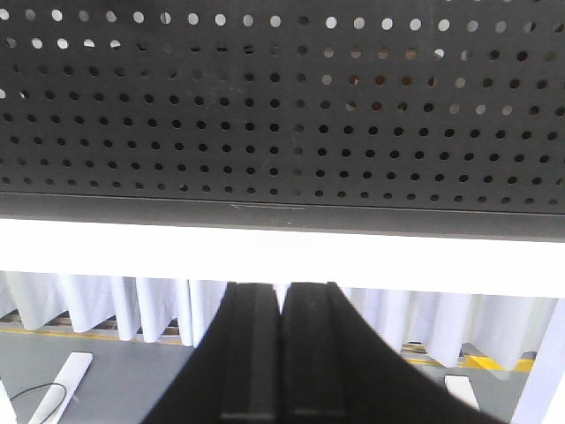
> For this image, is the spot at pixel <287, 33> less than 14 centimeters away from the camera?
No
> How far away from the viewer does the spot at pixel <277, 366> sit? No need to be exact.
8 centimeters
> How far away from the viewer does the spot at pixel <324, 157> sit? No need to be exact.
29 centimeters
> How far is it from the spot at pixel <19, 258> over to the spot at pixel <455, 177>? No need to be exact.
31 centimeters
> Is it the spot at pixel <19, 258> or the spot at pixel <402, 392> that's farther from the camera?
The spot at pixel <19, 258>
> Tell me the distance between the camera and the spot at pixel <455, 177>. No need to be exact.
29 centimeters
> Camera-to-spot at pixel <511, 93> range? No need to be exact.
26 centimeters
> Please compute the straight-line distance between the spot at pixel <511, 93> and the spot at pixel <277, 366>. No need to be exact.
25 centimeters
